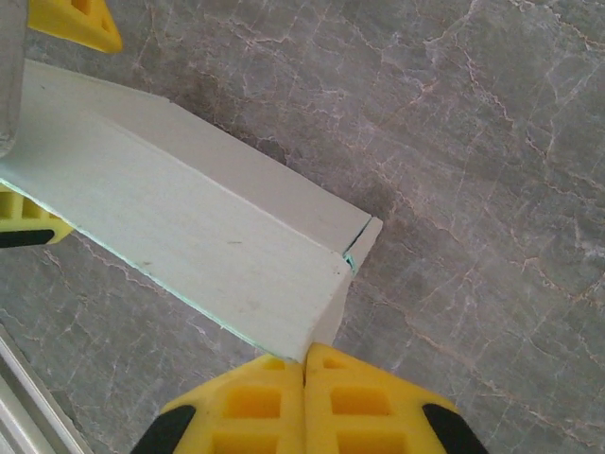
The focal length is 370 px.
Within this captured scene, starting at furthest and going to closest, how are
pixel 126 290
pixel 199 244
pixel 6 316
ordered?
pixel 6 316 > pixel 126 290 > pixel 199 244

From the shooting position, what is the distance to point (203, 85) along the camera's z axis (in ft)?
0.75

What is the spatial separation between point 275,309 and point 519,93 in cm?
18.4

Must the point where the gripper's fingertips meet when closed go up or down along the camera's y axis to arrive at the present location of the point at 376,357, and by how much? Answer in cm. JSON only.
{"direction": "down", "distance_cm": 4.3}

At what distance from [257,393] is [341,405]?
17mm

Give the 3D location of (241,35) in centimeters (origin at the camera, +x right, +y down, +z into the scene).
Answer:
(-3.9, -11.5, 22.3)

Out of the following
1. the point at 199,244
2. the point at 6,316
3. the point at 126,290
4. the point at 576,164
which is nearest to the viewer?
the point at 199,244

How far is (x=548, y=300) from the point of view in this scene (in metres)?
0.20

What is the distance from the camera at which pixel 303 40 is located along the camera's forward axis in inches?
8.51

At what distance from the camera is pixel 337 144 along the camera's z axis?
215mm

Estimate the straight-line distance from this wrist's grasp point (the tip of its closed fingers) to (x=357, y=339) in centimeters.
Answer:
13.2

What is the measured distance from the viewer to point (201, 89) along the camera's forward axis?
0.23 m

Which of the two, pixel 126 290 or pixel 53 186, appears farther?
pixel 126 290

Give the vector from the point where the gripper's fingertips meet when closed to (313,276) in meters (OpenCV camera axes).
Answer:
(0.001, -0.021, 0.004)

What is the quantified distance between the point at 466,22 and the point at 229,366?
0.24 metres

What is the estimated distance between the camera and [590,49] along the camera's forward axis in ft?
0.62

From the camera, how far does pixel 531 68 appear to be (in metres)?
0.19

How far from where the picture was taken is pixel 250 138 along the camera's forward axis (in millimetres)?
225

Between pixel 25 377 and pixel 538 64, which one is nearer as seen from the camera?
pixel 538 64

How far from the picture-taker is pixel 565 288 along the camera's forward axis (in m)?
0.20

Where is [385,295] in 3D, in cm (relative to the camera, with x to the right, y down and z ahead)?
(4.6, 4.1, 21.4)

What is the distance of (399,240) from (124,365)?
201mm

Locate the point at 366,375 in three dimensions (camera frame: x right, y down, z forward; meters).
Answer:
(0.012, 0.030, 0.074)

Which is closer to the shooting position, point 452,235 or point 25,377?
point 452,235

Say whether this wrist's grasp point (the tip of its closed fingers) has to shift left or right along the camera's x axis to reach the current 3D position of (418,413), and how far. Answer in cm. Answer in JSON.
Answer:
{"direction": "right", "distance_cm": 1.8}

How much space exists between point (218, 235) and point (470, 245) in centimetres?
15.4

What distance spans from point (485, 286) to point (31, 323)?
30.5 centimetres
